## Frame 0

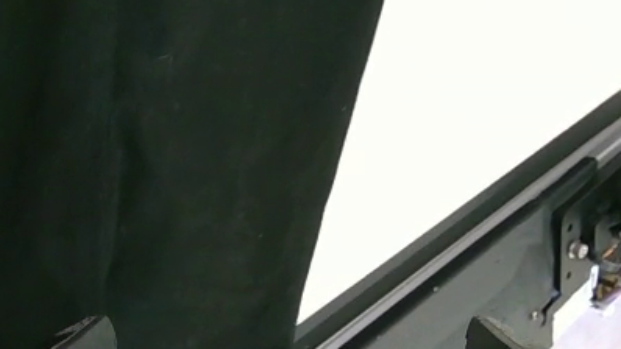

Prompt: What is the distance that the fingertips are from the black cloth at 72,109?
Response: 93 millimeters

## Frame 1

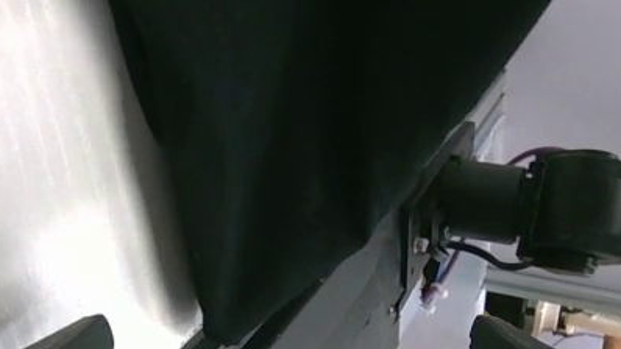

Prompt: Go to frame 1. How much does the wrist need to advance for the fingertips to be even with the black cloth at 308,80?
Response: 109 millimeters

